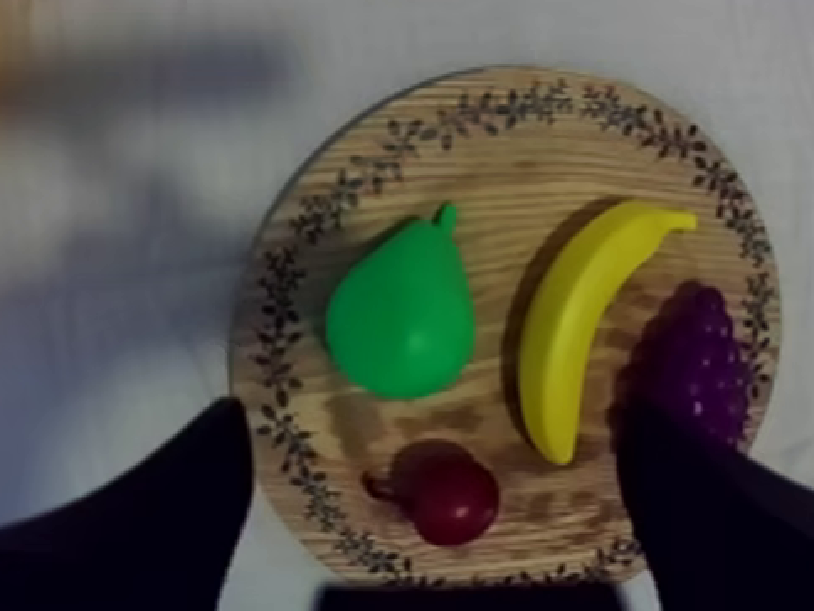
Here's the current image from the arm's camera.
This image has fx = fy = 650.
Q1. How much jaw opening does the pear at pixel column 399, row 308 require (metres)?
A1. ~0.07m

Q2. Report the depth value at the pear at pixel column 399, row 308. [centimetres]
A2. ~30cm

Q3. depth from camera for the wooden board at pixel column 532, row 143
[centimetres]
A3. ~34cm

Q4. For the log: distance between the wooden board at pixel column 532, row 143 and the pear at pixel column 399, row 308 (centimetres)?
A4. ~12cm

